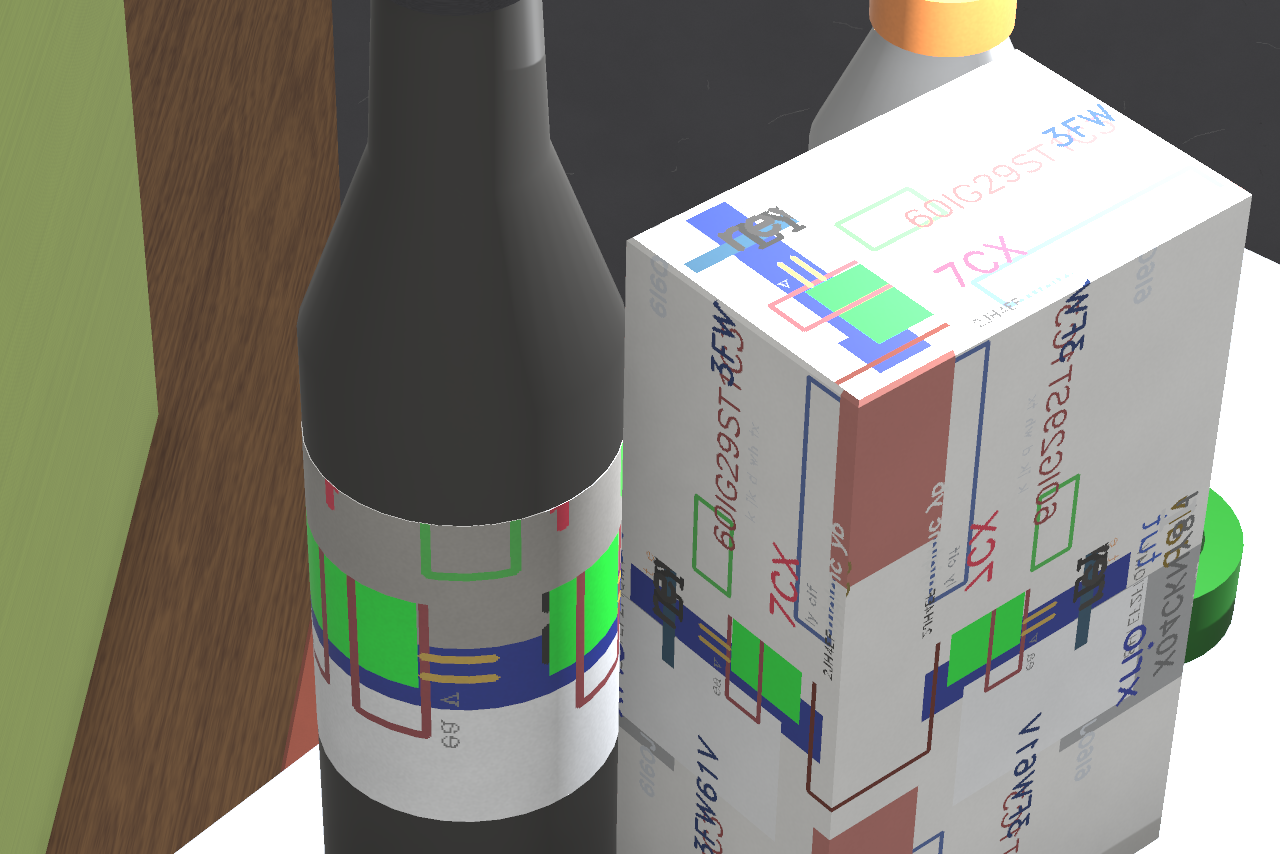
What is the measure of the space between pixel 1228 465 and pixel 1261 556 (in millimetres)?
32

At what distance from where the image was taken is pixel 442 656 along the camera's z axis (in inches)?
27.56

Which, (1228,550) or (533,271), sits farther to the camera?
(1228,550)

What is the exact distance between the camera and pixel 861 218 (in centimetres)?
66.9

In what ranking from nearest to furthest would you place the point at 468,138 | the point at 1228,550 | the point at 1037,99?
the point at 468,138
the point at 1037,99
the point at 1228,550

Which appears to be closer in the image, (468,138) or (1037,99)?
(468,138)

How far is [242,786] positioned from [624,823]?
2.098m

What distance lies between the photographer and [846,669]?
0.668 meters

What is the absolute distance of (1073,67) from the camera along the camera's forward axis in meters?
1.812

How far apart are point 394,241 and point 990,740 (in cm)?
15.3

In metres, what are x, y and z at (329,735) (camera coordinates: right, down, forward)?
(-0.060, 0.060, 0.735)

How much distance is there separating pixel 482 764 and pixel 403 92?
0.470 ft

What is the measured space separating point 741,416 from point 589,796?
0.372ft

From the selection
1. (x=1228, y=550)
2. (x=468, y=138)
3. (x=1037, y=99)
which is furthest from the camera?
(x=1228, y=550)

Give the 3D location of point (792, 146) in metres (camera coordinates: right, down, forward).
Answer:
(0.075, -0.137, 1.851)

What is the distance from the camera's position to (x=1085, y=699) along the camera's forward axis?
731mm

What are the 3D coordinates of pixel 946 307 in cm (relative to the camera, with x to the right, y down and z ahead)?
(5.3, -2.0, 64.9)

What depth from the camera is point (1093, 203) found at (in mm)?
674

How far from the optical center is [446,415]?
66.4 cm

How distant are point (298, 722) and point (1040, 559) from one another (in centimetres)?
105.7

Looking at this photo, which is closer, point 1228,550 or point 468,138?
point 468,138

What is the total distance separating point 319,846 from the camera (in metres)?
0.777

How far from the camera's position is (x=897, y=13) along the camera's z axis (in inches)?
30.09
